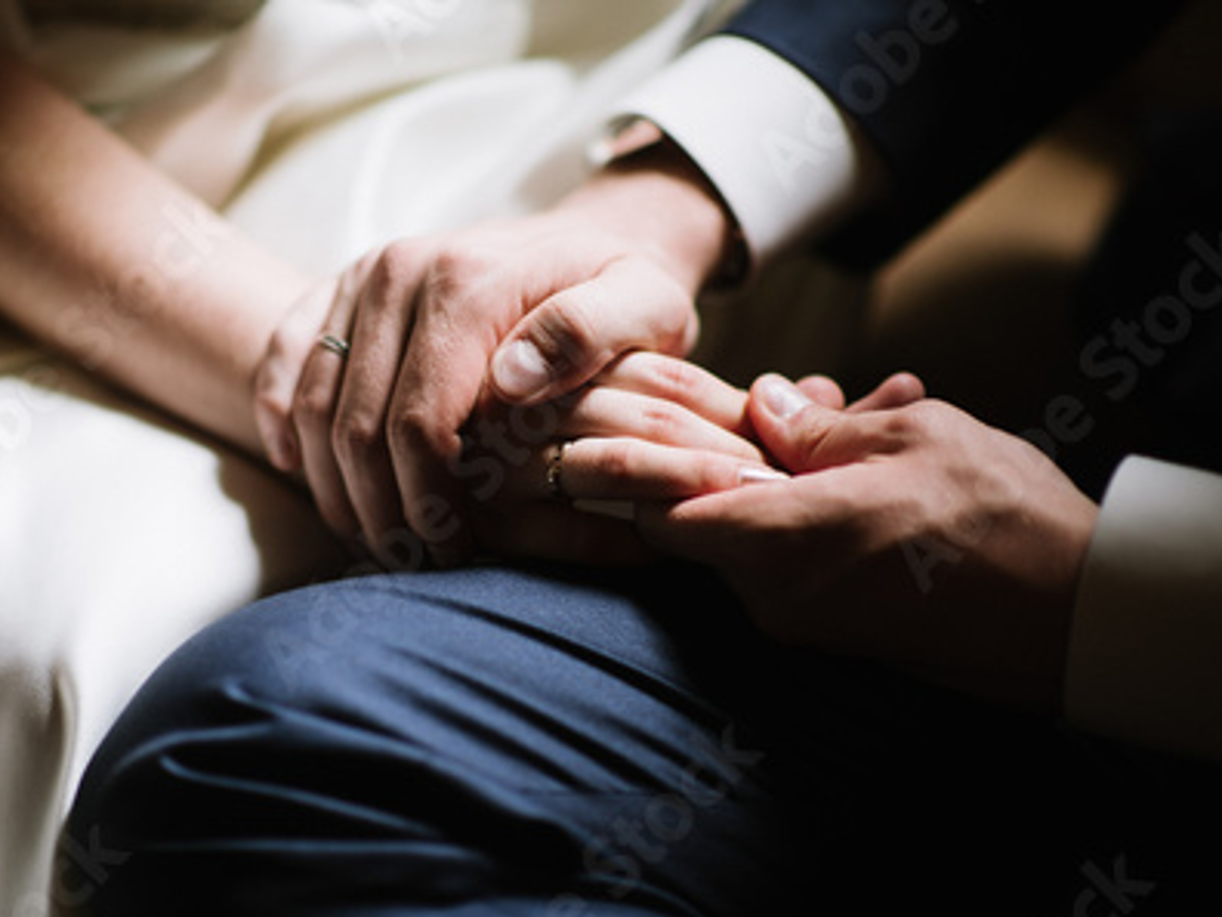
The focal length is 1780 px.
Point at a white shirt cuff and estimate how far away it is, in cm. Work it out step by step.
Position in the image: (760, 140)
Edge pixels: (674, 63), (843, 214)
Apparent size = √((843 − 674)² + (214 − 63)²) = 227 px
True size ≈ 7.5 cm
Depth = focal length × true size / apparent size = 1780 × 7.5 / 227 = 58.8 cm
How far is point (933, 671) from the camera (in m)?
0.487
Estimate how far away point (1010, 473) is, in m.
0.479
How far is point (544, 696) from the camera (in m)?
0.467
